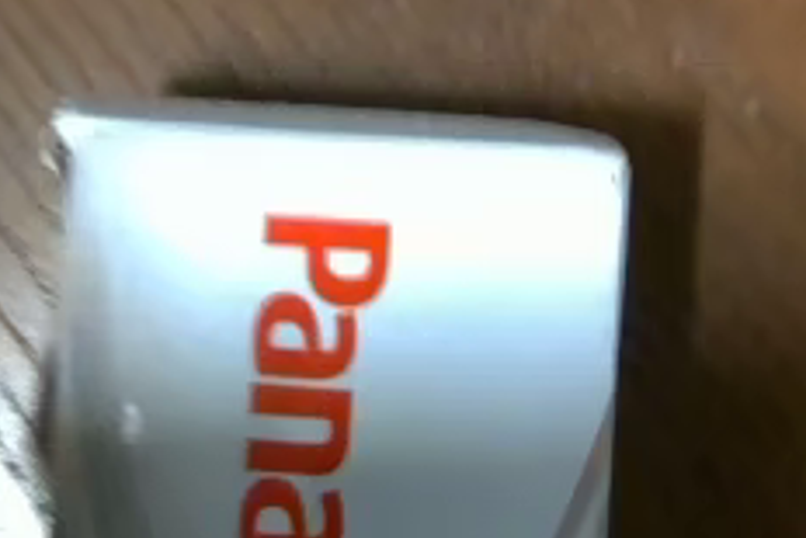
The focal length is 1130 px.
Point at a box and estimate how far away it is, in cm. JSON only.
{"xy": [328, 390], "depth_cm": 9.1}
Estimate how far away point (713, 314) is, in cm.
11.5
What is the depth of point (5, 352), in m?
0.12
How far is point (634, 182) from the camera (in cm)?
11.7
